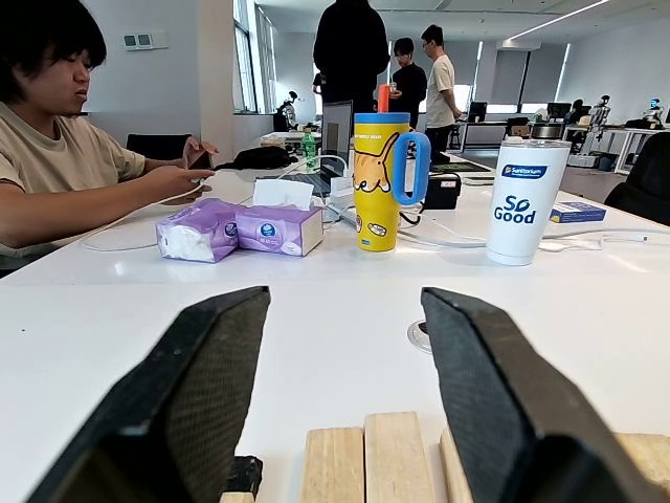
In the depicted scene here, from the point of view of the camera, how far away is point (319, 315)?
0.36 meters

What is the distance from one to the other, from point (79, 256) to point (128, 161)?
1.812 ft

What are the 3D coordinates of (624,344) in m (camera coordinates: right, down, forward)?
(0.275, 0.068, 0.307)

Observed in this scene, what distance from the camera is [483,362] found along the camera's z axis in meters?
0.06

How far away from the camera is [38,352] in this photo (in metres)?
0.30

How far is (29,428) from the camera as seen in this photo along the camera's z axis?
0.745 ft

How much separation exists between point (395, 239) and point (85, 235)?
0.60 metres

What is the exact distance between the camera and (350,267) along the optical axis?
0.47 m

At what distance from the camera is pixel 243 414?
0.08 metres

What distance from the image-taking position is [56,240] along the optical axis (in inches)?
23.83

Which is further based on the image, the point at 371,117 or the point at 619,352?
the point at 371,117

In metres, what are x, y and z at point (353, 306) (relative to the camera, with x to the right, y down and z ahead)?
(0.014, 0.039, 0.375)

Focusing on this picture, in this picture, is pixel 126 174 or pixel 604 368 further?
pixel 126 174

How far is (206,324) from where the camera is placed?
0.07 metres

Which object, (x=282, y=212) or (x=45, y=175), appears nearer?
(x=282, y=212)

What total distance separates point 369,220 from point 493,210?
7.32 inches

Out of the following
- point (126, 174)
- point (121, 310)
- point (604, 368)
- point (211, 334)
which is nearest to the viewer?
point (211, 334)

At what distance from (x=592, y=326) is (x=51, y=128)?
3.554 ft

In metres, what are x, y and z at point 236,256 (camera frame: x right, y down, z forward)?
(-0.174, -0.029, 0.519)

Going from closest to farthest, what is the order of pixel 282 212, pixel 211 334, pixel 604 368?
pixel 211 334 < pixel 604 368 < pixel 282 212

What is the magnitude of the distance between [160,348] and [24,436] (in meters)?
0.27

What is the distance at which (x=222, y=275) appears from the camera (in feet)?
1.48

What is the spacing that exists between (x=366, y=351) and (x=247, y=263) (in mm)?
270
